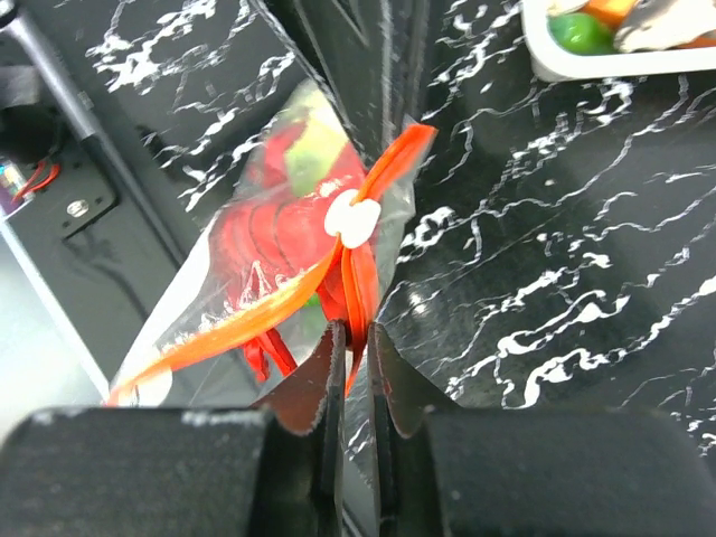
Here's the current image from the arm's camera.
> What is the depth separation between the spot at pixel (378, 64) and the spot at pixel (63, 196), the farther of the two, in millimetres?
294 mm more distance.
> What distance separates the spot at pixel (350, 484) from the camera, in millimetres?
It's 408 mm away.
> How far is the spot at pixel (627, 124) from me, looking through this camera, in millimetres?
It's about 385 mm away.
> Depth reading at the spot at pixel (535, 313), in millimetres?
The camera is 393 mm from the spot at pixel (535, 313).
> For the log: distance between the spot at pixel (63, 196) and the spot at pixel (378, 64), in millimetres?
Straight line: 413 mm.
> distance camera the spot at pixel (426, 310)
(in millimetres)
I'd estimate 400 mm.
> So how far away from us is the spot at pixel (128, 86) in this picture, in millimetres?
418 mm from the camera.
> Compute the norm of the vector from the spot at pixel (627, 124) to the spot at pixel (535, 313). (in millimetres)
About 186 mm apart.
